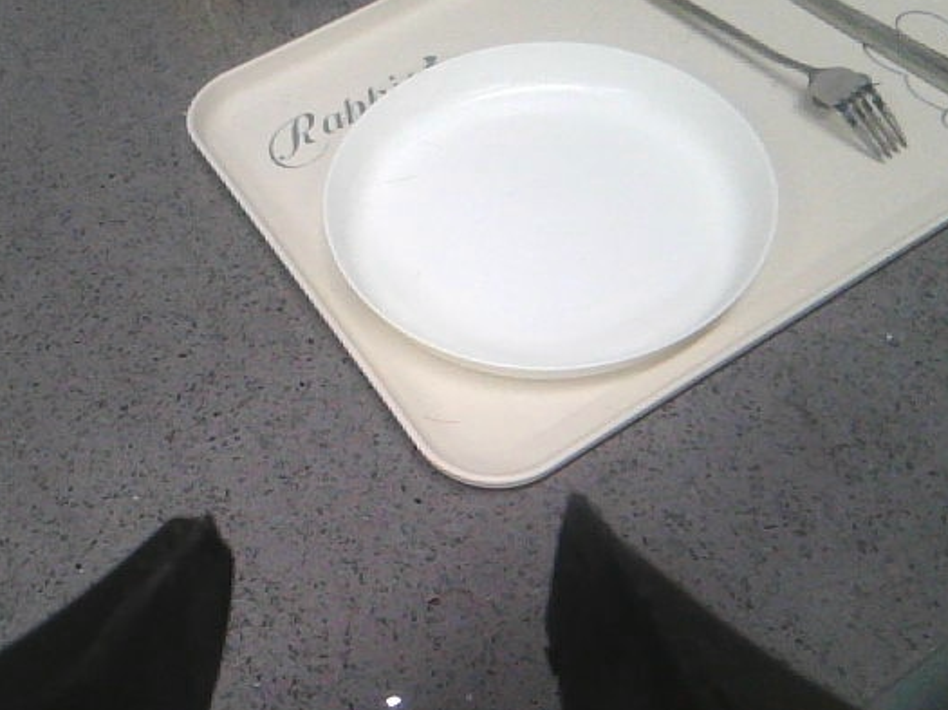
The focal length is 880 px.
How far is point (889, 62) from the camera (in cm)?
40.9
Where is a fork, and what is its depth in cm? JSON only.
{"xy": [840, 89], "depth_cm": 40.0}
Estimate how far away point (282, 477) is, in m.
0.330
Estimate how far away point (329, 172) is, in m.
0.383
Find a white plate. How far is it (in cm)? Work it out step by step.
Position in the image: (551, 210)
Edges: (324, 210), (775, 210)
Size in the image = 775 − 324 = 451 px
Physical size ≈ 18.2 cm
Depth = focal length × physical size ÷ size in the image = 880 × 18.2 ÷ 451 = 35.5 cm
